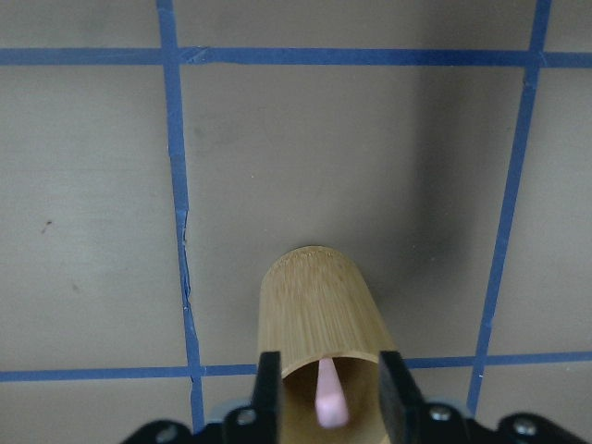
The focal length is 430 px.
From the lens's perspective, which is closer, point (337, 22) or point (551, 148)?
point (337, 22)

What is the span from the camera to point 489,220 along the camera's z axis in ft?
1.044

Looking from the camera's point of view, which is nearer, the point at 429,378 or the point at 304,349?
the point at 304,349

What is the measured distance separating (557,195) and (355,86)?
0.561 feet

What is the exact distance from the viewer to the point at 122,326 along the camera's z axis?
1.083 feet

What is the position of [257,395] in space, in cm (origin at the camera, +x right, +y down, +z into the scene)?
(-1.2, 5.0, 12.5)

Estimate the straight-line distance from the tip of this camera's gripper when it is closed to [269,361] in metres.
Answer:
0.027

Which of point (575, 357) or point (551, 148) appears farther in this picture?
point (575, 357)

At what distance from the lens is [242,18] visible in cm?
26.3

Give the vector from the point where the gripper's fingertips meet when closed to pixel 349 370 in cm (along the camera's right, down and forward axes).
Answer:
(2.3, 4.2, 12.8)

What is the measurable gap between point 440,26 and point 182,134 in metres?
0.179

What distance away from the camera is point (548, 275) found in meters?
0.337

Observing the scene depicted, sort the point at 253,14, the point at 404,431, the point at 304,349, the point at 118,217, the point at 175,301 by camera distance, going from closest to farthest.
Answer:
1. the point at 404,431
2. the point at 304,349
3. the point at 253,14
4. the point at 118,217
5. the point at 175,301

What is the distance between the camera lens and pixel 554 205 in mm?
317

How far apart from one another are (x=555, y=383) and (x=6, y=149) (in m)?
0.467

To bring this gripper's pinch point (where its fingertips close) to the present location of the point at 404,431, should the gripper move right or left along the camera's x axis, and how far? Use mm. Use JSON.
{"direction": "right", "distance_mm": 18}

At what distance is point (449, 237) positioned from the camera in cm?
32.1

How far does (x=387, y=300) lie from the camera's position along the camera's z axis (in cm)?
33.6

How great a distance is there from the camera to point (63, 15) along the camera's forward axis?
10.07 inches

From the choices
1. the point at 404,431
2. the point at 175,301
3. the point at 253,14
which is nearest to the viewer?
the point at 404,431

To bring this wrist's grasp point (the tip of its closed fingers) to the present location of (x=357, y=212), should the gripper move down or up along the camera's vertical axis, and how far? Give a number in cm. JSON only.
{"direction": "up", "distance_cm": 6.5}

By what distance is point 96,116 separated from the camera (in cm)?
27.7

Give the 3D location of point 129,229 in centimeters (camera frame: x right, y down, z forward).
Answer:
(-11.9, 0.6, 30.4)

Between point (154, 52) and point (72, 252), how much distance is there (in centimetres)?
15.2

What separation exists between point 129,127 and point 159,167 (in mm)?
32

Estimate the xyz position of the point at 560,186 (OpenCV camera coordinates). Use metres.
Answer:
(0.191, -0.026, 0.312)

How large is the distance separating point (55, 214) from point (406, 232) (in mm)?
249
